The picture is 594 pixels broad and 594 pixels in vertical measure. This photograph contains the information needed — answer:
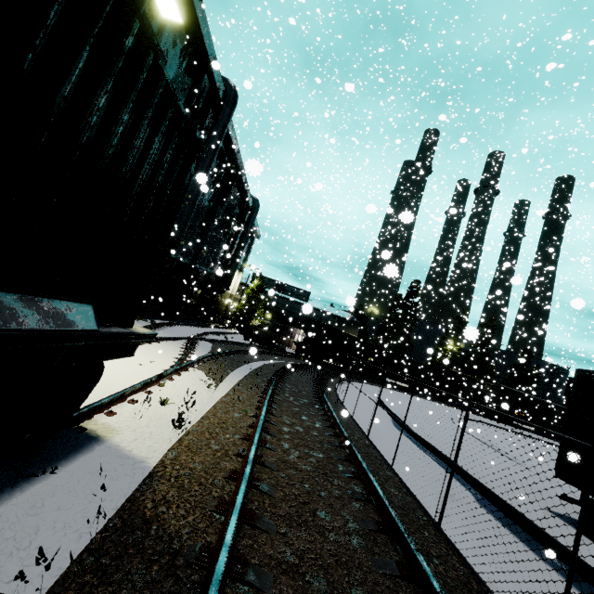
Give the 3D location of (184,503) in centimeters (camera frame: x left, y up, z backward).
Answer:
(121, -222, -319)

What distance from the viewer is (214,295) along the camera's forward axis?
3591cm

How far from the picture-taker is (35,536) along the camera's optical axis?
226 cm

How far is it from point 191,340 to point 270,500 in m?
12.4

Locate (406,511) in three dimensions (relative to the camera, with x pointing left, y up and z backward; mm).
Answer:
(-1782, -3482, -4812)

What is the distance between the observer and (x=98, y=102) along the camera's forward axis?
2297 millimetres

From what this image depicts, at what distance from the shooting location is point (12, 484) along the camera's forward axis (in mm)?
2529

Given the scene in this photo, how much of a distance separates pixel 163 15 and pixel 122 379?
10328mm

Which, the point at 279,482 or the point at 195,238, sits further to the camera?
the point at 195,238

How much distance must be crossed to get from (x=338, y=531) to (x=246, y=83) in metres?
7.15

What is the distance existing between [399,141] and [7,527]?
29.4ft

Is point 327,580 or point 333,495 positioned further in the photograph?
point 333,495

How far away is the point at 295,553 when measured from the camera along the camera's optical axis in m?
3.00

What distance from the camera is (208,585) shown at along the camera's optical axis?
2.11 metres

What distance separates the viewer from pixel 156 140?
123 inches

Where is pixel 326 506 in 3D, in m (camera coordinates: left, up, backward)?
(-0.40, -2.88, -4.09)

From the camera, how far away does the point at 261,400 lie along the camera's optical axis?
26.9 ft

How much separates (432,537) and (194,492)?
3544mm

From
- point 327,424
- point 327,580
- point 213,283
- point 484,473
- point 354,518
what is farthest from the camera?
point 213,283

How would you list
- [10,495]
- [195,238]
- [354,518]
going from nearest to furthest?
[10,495]
[354,518]
[195,238]

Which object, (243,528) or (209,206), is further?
(209,206)

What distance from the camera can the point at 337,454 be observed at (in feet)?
20.6

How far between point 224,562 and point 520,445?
1161 inches
